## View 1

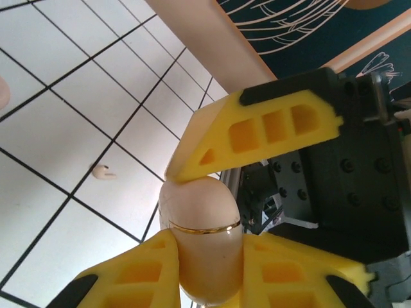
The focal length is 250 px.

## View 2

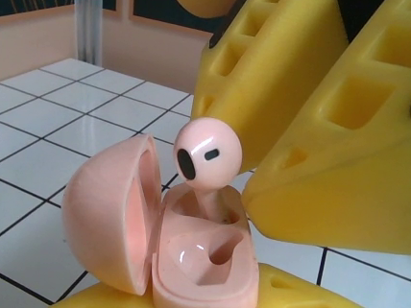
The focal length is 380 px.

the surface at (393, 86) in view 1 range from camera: 25.8 inches
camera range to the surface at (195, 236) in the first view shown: 3.1 inches
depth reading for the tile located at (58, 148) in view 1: 11.3 inches
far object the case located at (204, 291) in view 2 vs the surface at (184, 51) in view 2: The surface at (184, 51) in view 2
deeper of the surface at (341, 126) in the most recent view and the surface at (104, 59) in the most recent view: The surface at (104, 59) in the most recent view
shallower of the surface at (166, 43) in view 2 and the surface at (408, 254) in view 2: The surface at (408, 254) in view 2
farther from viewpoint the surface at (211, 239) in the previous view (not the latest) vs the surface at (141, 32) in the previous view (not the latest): The surface at (141, 32) in the previous view (not the latest)
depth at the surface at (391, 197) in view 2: 2.6 inches
